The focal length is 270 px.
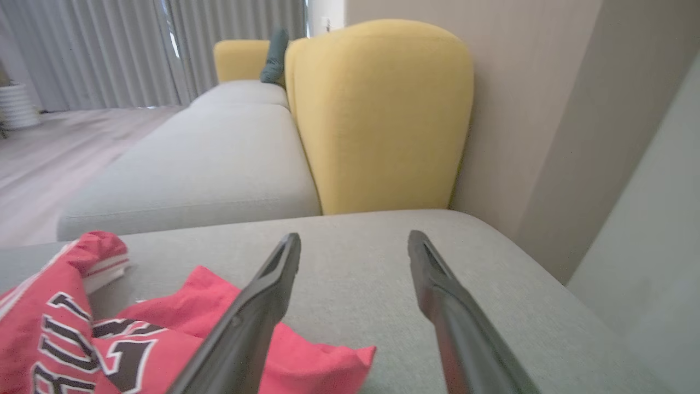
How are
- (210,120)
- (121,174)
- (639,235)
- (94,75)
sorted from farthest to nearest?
1. (94,75)
2. (210,120)
3. (121,174)
4. (639,235)

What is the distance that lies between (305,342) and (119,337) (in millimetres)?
143

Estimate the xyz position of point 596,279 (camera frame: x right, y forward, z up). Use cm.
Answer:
(53.3, 56.6, -13.1)

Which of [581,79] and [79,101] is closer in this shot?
[581,79]

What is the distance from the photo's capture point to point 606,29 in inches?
13.09

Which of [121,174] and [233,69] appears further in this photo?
[233,69]

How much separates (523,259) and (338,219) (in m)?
0.300

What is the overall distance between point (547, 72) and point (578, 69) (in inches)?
1.98

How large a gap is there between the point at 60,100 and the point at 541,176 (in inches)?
177.88

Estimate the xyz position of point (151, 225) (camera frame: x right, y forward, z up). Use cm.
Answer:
(-41.2, 54.9, -1.3)

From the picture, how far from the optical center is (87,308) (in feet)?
0.688

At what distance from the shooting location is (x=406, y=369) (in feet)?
0.794

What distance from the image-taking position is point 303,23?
122.78 inches

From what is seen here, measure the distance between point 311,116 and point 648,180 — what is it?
739 millimetres

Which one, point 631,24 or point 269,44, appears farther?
point 269,44

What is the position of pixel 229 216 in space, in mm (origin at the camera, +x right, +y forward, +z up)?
(-261, 583, 5)

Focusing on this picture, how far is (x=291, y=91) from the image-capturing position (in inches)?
61.29

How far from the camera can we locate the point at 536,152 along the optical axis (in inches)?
17.31

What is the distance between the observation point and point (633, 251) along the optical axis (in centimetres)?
49.4

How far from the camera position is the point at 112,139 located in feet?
6.674

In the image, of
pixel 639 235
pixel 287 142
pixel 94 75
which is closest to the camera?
pixel 639 235

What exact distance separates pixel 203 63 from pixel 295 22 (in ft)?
3.834

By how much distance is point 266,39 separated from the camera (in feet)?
10.194
